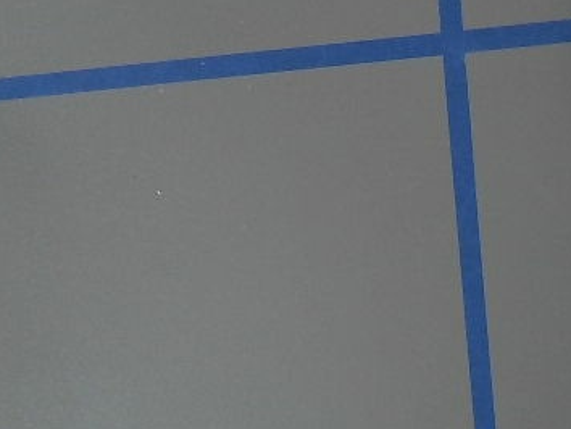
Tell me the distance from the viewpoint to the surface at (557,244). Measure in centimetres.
34.1

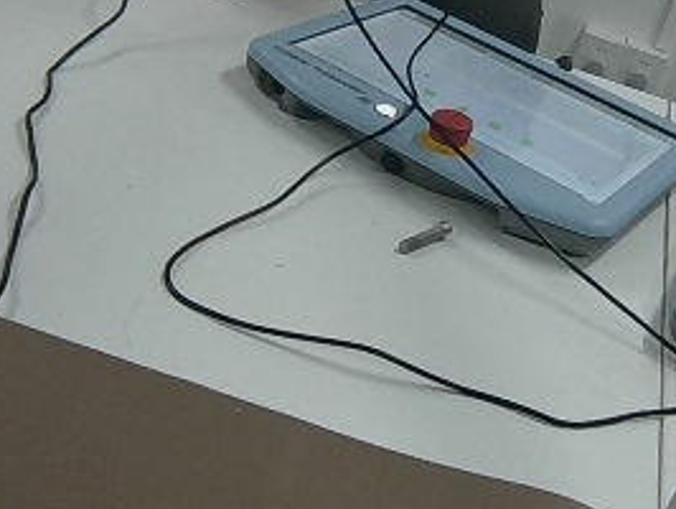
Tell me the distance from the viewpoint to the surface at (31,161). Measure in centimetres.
70.4

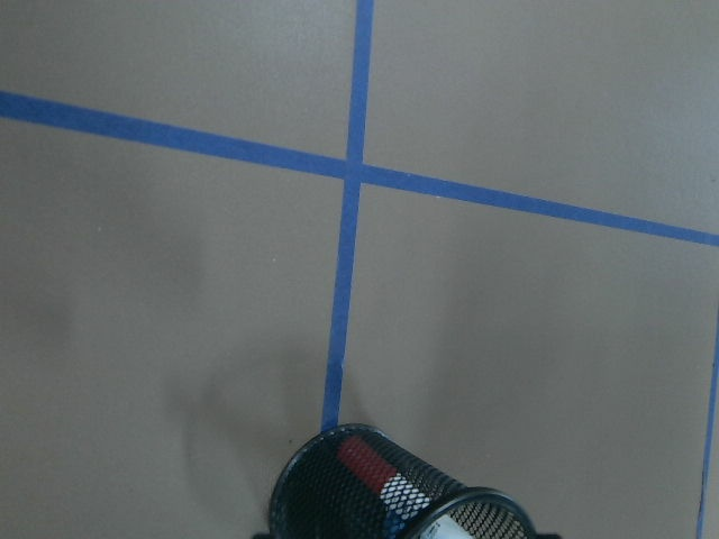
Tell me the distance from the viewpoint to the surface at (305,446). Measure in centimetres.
27.0

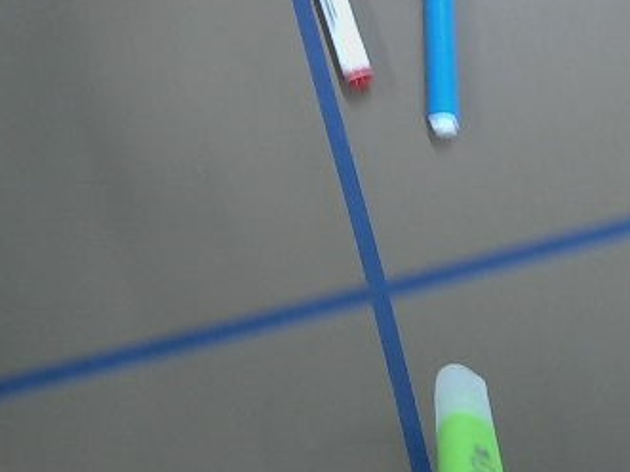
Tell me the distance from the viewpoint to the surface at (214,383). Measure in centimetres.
46.7

